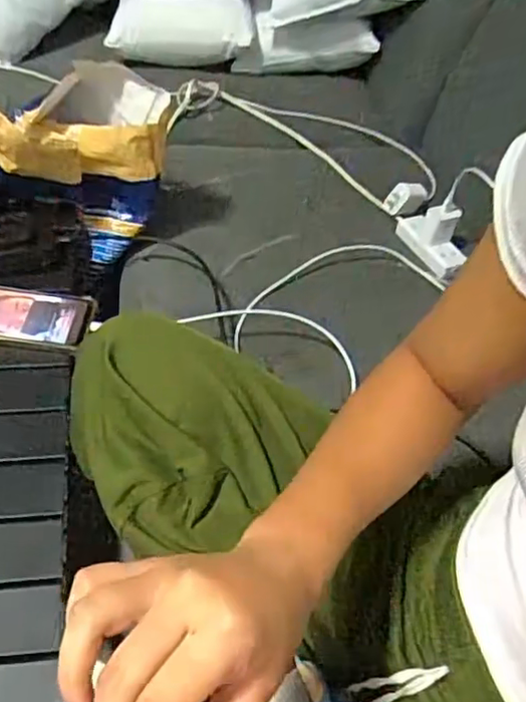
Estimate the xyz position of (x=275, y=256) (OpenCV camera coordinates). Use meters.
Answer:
(0.011, -0.120, 0.842)

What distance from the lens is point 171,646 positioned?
0.216 metres

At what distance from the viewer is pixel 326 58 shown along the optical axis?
48.33 inches

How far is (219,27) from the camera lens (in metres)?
1.176

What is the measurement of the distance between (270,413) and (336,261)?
0.397 m

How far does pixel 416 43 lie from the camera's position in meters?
1.138

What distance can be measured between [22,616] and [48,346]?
0.284 meters

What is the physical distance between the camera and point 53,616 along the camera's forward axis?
435mm

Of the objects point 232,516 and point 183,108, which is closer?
point 232,516

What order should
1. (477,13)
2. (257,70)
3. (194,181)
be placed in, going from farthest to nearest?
(257,70) > (477,13) > (194,181)

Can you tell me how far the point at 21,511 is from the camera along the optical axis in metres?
0.494

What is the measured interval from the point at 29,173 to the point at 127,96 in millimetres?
155

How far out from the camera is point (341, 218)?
3.046 ft

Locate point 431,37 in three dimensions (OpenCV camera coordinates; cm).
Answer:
(27.3, -51.5, 113.0)

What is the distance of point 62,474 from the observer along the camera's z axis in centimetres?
52.4

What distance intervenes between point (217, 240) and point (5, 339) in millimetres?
323

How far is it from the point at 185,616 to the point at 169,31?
3.837ft

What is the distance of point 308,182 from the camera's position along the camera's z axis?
99.9 cm

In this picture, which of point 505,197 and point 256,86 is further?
point 256,86

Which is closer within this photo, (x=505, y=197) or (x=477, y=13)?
(x=505, y=197)

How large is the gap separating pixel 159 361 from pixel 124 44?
910mm

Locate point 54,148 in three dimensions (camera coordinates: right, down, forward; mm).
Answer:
(-242, -226, 704)

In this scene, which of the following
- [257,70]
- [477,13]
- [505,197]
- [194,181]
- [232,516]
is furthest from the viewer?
[257,70]
